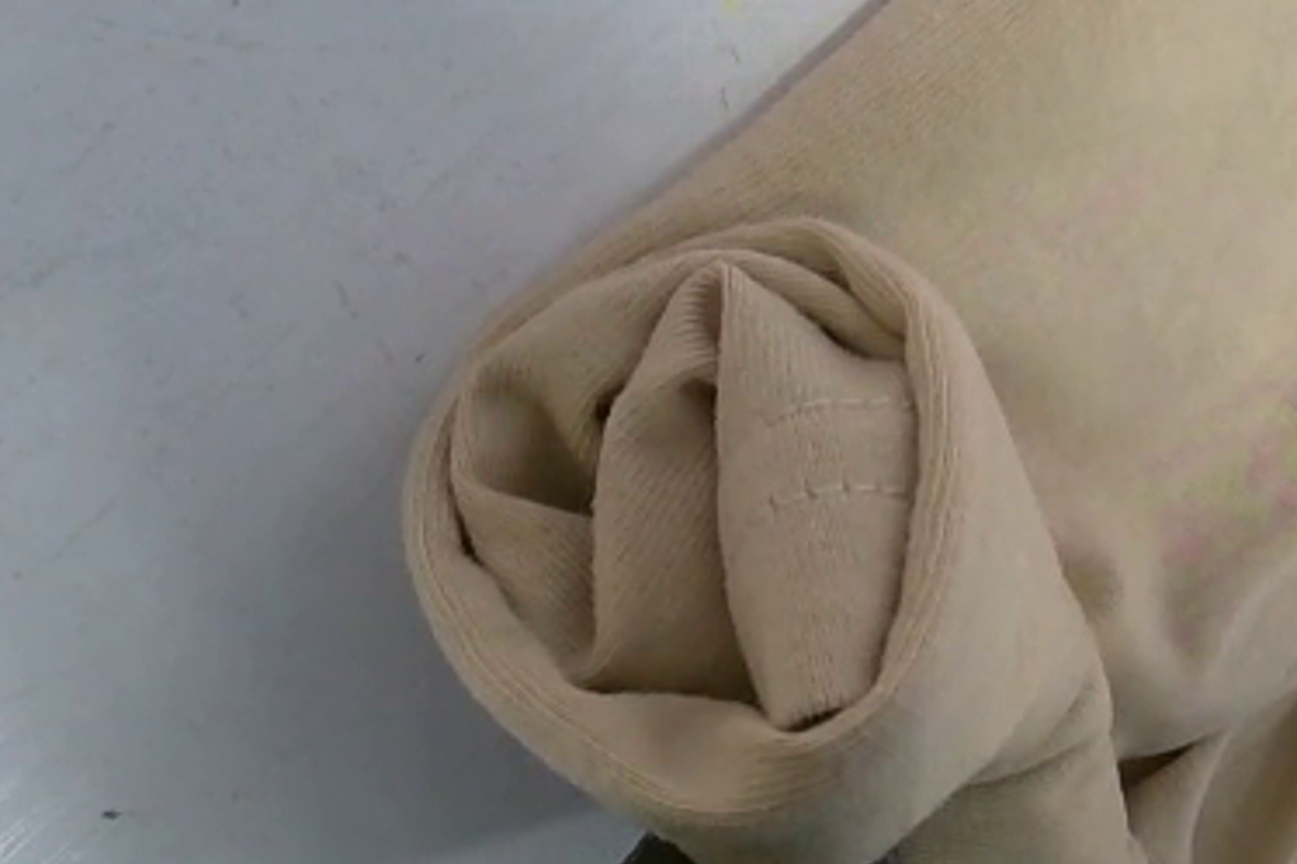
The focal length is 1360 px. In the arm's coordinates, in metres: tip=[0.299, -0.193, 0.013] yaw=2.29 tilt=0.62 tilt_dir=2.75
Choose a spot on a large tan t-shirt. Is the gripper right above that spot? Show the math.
Large tan t-shirt: at (1118, 452)
Going straight down, the gripper lands at: (766, 770)
Error right in the picture: about 0.046 m
Error up in the picture: about 0.027 m
Picture right, in the arm's axes = (cos(yaw), sin(yaw)) = (cos(2.29), sin(2.29)) = (-0.659, 0.752)
Picture up, in the arm's axes = (-sin(yaw), cos(yaw)) = (-0.752, -0.659)
Move = error right * picture right + error up * picture up = 0.046 * (-0.659, 0.752) + 0.027 * (-0.752, -0.659) = (-0.051, 0.017) m
New position = tip + move = (0.299, -0.193) + (-0.051, 0.017) = (0.248, -0.176) m
Length of the move = sqrt((-0.051)^2 + 0.017^2) = 0.054 m
Lined up (within 0.02 m)? 0.054 >= 0.02, so no
